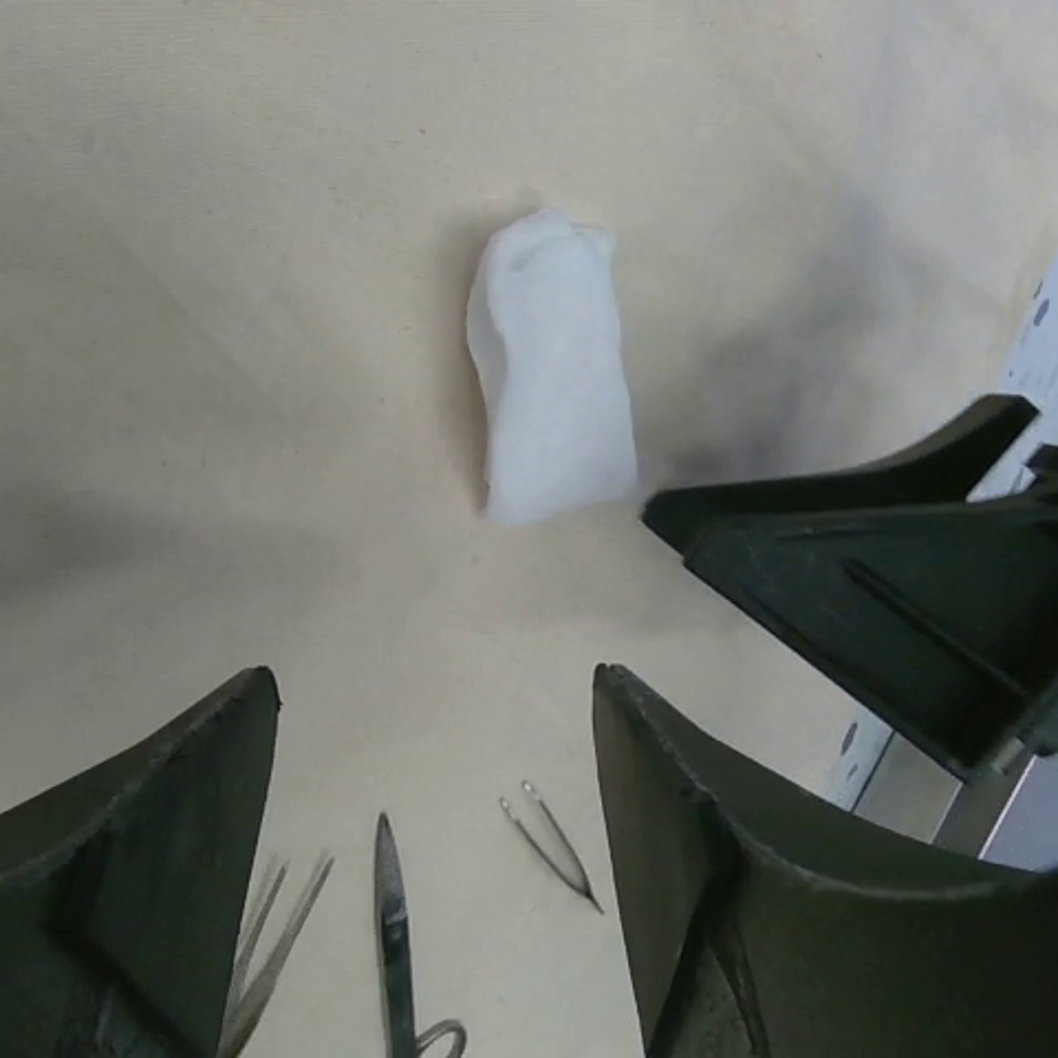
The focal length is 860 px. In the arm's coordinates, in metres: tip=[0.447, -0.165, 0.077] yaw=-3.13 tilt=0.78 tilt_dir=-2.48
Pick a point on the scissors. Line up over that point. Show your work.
Scissors: at (393, 924)
Where the gripper would land: (279, 562)
Error right in the image ≈ 0.028 m
Error up in the image ≈ -0.131 m
Image right, in the arm's axes = (cos(yaw), sin(yaw)) = (cos(-3.13), sin(-3.13)) = (-1.000, -0.012)
Image up, in the arm's axes = (-sin(yaw), cos(yaw)) = (0.012, -1.000)
Move = error right × image right + error up × image up = 0.028 × (-1.000, -0.012) + (-0.131) × (0.012, -1.000) = (-0.030, 0.131) m
Target = tip + move = (0.447, -0.165) + (-0.030, 0.131) = (0.417, -0.034) m
Distance to move = √((-0.030)² + 0.131²) = 0.134 m
Already lined up (within 0.02 m)? 0.134 ≥ 0.02, so no
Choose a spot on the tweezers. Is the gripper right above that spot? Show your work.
Tweezers: at (574, 876)
Where the gripper would land: (279, 562)
Error right in the image ≈ 0.108 m
Error up in the image ≈ -0.162 m
Image right, in the arm's axes = (cos(yaw), sin(yaw)) = (cos(-3.13), sin(-3.13)) = (-1.000, -0.012)
Image up, in the arm's axes = (-sin(yaw), cos(yaw)) = (0.012, -1.000)
Move = error right × image right + error up × image up = 0.108 × (-1.000, -0.012) + (-0.162) × (0.012, -1.000) = (-0.110, 0.161) m
Target = tip + move = (0.447, -0.165) + (-0.110, 0.161) = (0.337, -0.004) m
Distance to move = √((-0.110)² + 0.161²) = 0.195 m
Lined up (within 0.02 m)? 0.195 ≥ 0.02, so no
